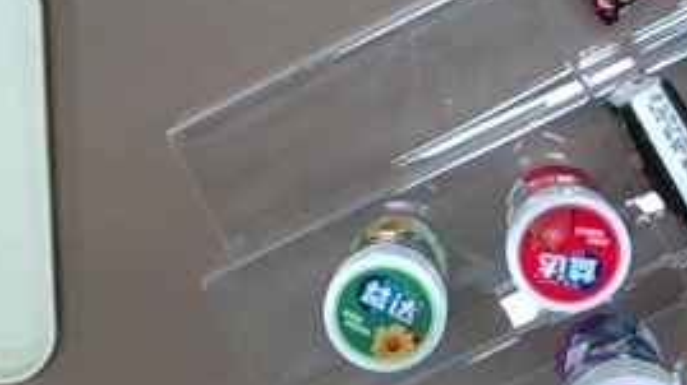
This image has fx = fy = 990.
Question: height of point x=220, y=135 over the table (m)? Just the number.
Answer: 0.000

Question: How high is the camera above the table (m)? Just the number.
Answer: 0.590

